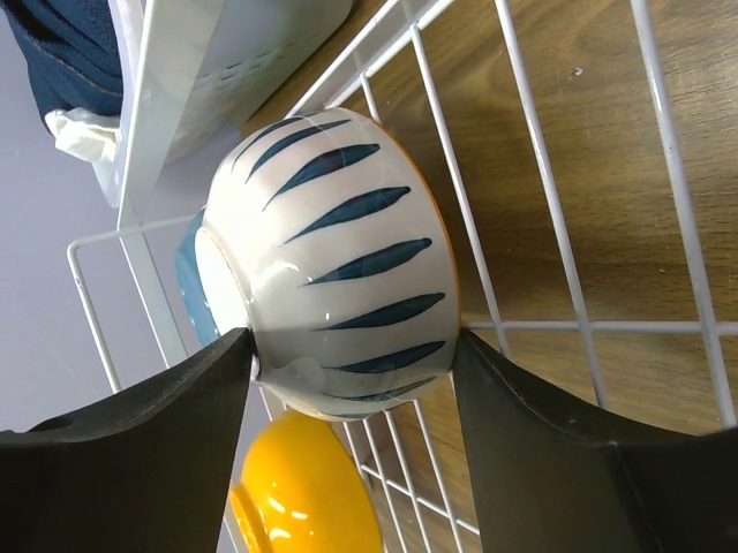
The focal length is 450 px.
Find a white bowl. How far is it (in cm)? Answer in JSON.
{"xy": [324, 254], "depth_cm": 11.7}
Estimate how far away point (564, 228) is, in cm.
10.1
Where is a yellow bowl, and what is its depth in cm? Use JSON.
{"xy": [301, 500], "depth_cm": 24.1}
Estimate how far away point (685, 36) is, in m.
0.107
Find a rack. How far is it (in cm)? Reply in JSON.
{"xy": [396, 28], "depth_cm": 11.6}
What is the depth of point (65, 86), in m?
0.233
